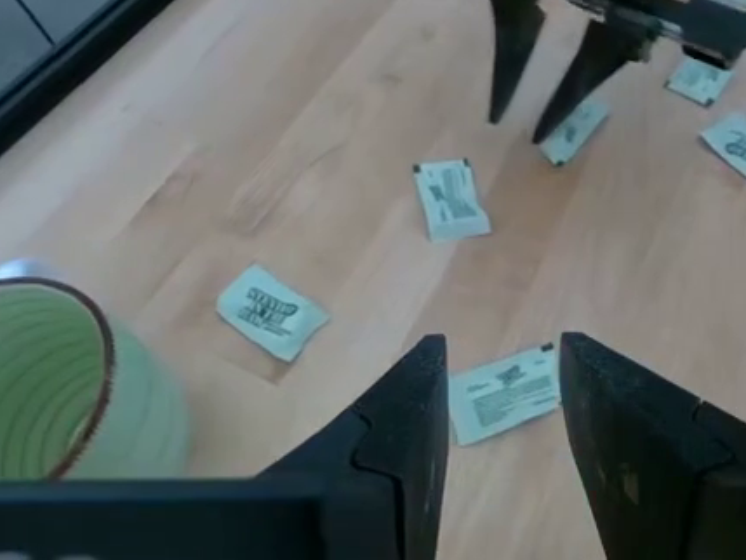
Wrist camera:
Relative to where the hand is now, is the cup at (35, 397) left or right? Left.
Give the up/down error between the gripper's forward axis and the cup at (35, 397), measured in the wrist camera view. Down 3.5 inches.
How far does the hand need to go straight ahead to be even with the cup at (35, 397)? Approx. 4.4 inches.
